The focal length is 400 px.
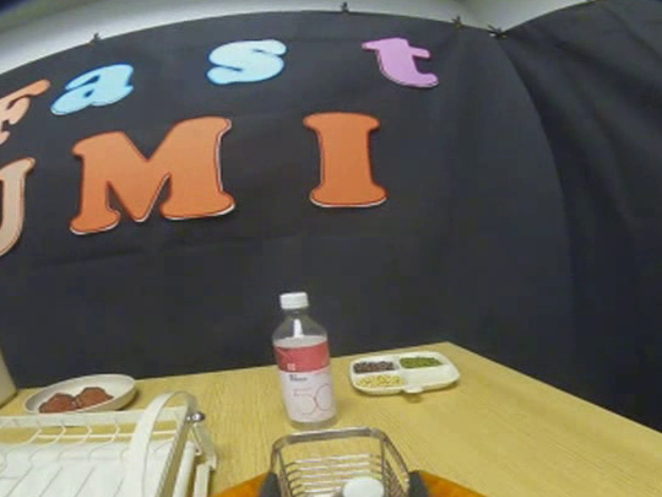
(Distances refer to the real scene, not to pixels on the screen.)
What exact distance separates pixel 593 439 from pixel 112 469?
499 mm

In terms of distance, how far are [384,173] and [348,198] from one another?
0.095 meters

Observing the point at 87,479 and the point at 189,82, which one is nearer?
the point at 87,479

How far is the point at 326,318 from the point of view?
2.426ft

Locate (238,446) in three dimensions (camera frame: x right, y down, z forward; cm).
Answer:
(-10.1, 23.6, 37.0)

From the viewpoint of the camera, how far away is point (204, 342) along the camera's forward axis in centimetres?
69.7

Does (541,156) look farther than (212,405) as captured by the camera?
Yes

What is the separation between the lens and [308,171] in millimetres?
757

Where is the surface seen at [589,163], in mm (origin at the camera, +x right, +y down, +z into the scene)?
(551, -251, 739)

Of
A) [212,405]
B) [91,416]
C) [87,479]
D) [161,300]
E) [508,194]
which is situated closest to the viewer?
[87,479]

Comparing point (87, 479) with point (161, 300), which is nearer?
point (87, 479)

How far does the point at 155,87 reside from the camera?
0.733m

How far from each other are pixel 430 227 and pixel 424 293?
15.4cm

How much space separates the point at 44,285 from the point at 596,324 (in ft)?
3.784

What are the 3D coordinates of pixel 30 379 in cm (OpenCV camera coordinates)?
(-63.8, 26.5, 62.7)

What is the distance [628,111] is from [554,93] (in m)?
0.203

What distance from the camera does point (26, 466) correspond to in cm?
27.4

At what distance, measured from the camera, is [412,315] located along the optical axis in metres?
0.771

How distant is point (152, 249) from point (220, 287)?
15.4 centimetres

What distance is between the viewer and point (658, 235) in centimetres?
59.4

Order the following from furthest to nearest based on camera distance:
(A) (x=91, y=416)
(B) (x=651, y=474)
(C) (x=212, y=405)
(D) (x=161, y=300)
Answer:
(D) (x=161, y=300) → (C) (x=212, y=405) → (A) (x=91, y=416) → (B) (x=651, y=474)

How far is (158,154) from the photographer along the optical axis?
0.715 metres

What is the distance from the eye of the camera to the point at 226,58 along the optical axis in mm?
760
